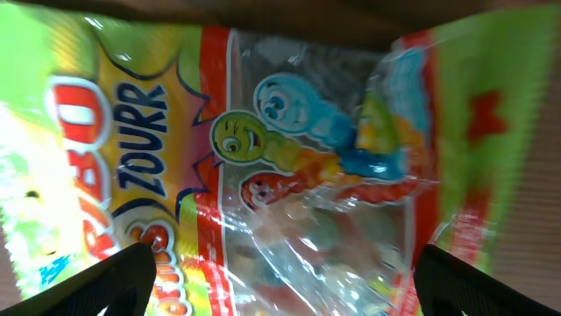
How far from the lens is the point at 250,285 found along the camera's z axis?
4.13 inches

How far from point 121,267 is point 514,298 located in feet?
0.31

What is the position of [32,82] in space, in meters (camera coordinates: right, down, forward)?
(-0.076, -0.023, 0.085)

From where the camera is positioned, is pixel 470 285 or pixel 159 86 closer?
pixel 470 285

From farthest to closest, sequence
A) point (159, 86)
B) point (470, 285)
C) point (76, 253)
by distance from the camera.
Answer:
point (76, 253)
point (159, 86)
point (470, 285)

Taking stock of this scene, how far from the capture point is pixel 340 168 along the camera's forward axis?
0.288ft

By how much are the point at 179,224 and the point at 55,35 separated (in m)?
0.07

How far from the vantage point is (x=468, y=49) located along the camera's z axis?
7.8cm

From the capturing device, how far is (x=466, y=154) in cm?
8.7

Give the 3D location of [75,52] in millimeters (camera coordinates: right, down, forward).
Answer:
(-61, -31, 83)

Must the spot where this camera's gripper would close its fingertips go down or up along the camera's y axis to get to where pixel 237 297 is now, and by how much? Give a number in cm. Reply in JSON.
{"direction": "down", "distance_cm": 1.8}

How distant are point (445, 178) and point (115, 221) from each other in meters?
0.11

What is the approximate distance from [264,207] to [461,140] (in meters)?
0.07

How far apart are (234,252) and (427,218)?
67 millimetres

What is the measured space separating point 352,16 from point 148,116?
7.4cm

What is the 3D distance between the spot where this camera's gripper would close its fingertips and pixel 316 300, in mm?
27

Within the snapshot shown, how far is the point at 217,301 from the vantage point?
108 mm

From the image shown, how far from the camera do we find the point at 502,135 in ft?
0.28

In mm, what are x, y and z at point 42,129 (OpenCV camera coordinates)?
(-77, -9, 90)

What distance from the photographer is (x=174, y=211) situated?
0.10 meters

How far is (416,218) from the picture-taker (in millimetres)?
93

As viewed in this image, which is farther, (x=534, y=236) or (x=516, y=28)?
(x=534, y=236)

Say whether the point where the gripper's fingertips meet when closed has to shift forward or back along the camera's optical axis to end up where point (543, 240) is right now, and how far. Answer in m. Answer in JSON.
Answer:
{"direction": "forward", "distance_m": 0.035}

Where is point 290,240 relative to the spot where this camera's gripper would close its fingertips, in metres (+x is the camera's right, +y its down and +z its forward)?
(0.004, -0.005, 0.003)

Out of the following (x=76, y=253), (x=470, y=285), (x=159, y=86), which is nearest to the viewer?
(x=470, y=285)

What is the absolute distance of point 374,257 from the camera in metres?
0.10

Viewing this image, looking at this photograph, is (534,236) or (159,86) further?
(534,236)
